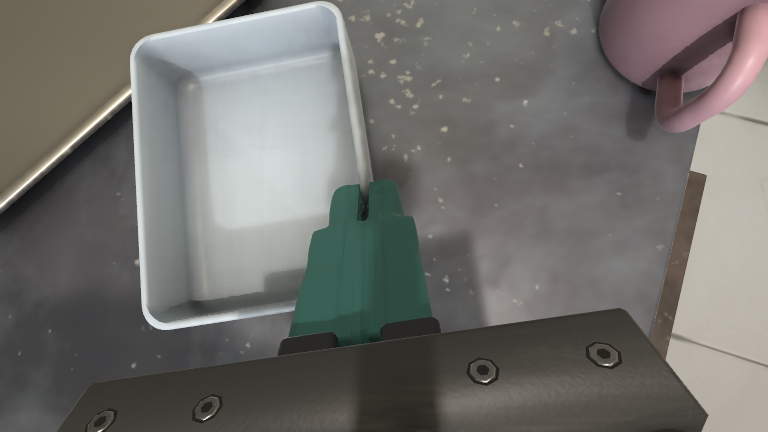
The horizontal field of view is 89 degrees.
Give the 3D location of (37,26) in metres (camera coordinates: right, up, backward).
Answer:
(-0.229, 0.125, -0.258)

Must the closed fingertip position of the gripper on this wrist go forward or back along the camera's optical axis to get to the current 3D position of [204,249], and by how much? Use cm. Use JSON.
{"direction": "forward", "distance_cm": 2.5}

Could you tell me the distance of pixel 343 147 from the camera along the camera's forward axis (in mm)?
180

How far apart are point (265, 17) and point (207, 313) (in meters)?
0.13

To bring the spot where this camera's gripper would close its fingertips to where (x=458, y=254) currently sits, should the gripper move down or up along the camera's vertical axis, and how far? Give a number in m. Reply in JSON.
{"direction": "down", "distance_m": 0.022}

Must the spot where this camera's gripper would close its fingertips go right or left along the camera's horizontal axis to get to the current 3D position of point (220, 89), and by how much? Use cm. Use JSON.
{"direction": "left", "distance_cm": 7.5}

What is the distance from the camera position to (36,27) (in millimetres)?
258

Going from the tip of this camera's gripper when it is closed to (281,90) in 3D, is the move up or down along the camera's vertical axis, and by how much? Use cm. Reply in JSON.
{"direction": "up", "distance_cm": 5.9}

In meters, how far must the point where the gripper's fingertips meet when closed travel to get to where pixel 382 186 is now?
0.02

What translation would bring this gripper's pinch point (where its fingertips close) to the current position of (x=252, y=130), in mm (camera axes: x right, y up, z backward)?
(-57, 40, -32)

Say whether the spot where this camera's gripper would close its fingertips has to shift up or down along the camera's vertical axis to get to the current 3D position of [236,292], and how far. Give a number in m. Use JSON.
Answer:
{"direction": "down", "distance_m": 0.035}

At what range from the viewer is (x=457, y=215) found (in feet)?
0.71

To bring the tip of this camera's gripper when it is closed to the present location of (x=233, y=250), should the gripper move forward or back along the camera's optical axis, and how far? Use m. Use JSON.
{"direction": "forward", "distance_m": 0.024}

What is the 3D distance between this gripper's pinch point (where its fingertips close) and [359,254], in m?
0.05

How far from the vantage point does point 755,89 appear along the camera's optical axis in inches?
27.08

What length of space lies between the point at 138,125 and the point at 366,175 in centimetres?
9.5

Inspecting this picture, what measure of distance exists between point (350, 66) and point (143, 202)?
0.10m

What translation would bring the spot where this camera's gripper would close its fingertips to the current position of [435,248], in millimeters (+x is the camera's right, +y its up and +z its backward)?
(33, -19, -61)

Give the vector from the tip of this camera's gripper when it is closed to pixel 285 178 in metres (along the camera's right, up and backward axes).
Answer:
(-0.040, 0.016, -0.027)

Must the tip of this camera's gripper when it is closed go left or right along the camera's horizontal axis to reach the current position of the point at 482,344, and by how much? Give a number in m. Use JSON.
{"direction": "right", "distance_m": 0.021}
